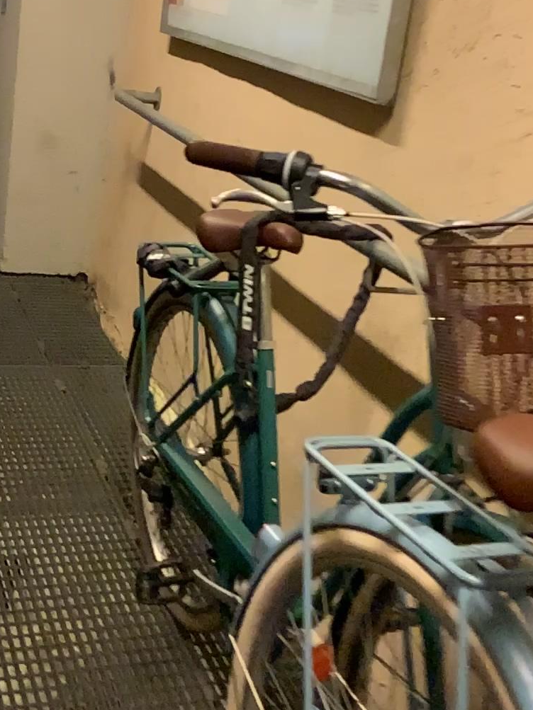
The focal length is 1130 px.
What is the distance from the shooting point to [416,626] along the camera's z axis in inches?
60.4

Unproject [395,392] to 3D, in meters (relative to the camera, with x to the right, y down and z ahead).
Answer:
(0.26, 0.08, 2.31)

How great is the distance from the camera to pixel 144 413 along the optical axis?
2.30 meters

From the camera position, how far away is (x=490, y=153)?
2015 mm

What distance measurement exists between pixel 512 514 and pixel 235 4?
2.19 m

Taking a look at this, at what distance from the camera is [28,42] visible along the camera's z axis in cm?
452

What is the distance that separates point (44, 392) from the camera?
3.53 metres

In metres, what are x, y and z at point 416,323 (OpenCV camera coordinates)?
(0.31, -0.06, 2.29)

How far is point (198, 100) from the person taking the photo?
3686 millimetres

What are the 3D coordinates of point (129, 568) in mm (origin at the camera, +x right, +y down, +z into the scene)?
(-310, 482, 2593)

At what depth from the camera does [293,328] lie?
8.71 feet

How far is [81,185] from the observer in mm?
4690

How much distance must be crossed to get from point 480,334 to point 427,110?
113 centimetres

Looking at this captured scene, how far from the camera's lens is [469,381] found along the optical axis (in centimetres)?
125
